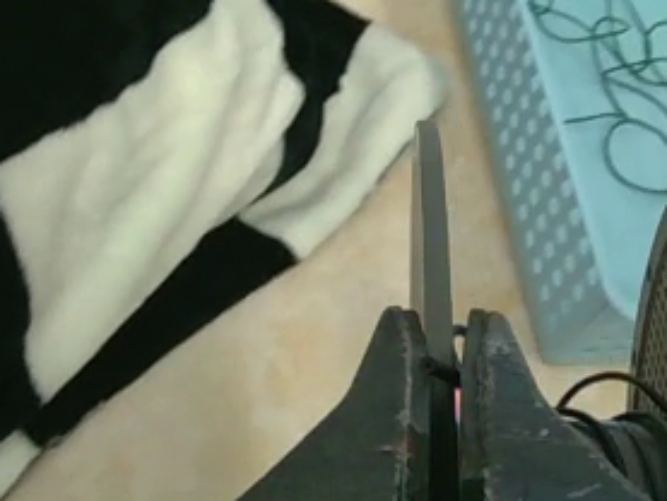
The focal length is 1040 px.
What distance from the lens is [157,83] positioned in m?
0.37

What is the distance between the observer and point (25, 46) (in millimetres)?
327

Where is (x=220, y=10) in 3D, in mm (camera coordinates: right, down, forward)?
(-41, -89, 391)

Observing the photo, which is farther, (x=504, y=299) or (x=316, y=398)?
(x=504, y=299)

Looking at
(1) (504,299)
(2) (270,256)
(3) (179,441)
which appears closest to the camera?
(3) (179,441)

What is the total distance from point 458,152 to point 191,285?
0.555 ft

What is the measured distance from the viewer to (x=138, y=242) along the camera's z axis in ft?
1.29

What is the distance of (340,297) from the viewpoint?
0.49 meters

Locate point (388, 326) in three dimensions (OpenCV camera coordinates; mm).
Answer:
(8, 10, 135)

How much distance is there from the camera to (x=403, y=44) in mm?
547

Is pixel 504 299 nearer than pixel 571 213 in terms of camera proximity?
No

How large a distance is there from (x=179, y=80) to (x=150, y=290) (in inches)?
3.33

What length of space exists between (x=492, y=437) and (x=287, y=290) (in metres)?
0.39

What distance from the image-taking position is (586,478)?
0.289 feet

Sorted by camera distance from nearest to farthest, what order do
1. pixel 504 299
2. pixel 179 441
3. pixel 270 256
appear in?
pixel 179 441 → pixel 270 256 → pixel 504 299

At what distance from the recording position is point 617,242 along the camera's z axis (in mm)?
544

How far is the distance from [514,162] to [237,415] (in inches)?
7.29

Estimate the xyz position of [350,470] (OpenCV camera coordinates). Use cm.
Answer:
(0.2, 1.9, 9.1)

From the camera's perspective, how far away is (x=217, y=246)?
0.47 metres

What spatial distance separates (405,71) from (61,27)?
240mm

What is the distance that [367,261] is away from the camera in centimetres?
50.6
